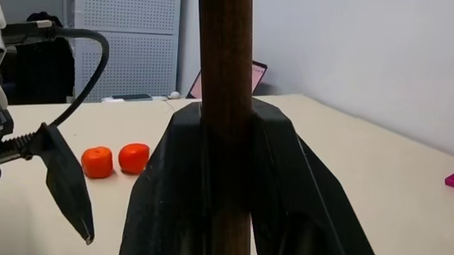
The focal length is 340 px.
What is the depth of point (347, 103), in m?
0.777
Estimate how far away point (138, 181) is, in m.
0.067
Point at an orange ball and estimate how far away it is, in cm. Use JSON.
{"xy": [97, 161], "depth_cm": 41.0}
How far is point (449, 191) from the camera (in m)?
0.450
